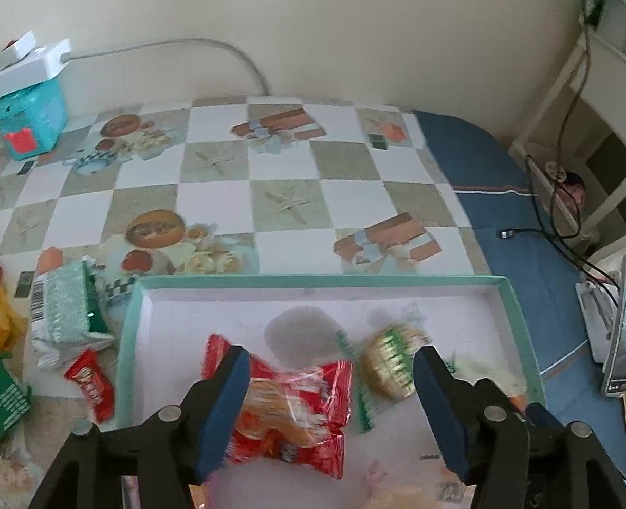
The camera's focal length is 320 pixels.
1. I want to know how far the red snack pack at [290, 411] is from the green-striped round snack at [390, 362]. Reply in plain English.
A straight line from the red snack pack at [290, 411] to the green-striped round snack at [390, 362] would be 0.08 m long.
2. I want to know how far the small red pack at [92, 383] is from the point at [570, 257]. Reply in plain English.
A straight line from the small red pack at [92, 383] to the point at [570, 257] would be 0.53 m long.
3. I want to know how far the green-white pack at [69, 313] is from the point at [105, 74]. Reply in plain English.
A straight line from the green-white pack at [69, 313] to the point at [105, 74] would be 0.30 m long.
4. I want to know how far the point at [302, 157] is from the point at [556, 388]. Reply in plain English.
A straight line from the point at [302, 157] to the point at [556, 388] would be 0.35 m long.
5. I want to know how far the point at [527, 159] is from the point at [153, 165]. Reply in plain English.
A straight line from the point at [527, 159] to the point at [153, 165] would be 0.54 m long.
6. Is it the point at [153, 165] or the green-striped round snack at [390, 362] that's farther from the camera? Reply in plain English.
Depth comparison of the point at [153, 165] and the green-striped round snack at [390, 362]: the farther is the point at [153, 165].
